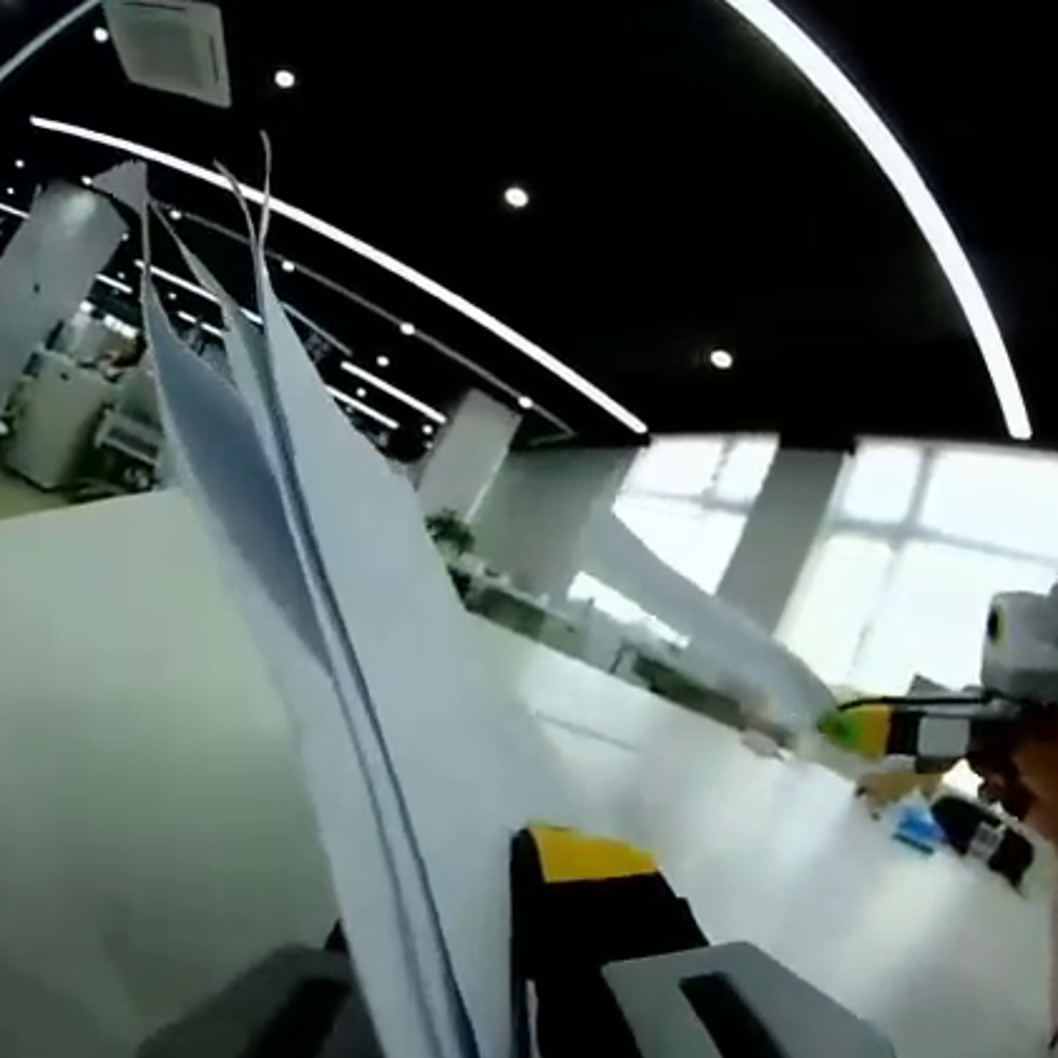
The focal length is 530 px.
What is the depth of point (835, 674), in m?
2.448
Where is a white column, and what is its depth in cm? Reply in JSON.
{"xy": [473, 443], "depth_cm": 605.2}
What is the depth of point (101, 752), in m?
0.132
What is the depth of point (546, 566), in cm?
560.8
